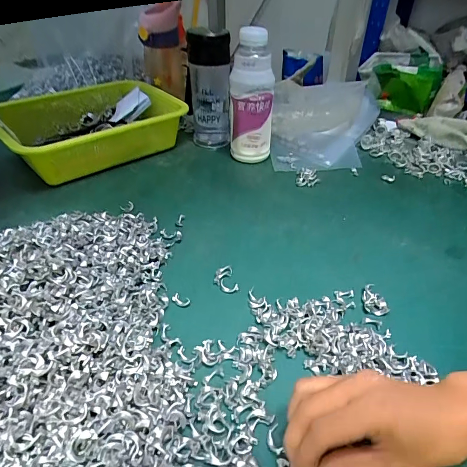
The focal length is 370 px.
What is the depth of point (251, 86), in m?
0.56
